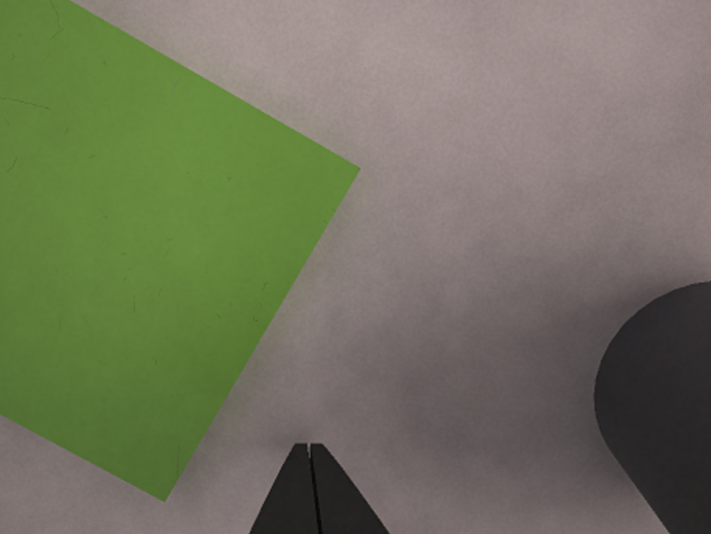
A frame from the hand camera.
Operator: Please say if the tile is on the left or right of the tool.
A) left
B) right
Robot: A) left
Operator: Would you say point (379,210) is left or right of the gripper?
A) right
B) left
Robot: A) right
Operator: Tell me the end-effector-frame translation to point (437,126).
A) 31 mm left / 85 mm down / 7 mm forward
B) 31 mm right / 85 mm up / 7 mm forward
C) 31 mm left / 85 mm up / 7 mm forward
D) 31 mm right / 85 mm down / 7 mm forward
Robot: B) 31 mm right / 85 mm up / 7 mm forward
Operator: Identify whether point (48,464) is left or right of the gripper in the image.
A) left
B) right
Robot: A) left
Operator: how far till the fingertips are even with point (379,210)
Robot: 6 mm
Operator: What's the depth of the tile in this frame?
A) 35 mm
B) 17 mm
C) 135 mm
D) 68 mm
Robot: C) 135 mm
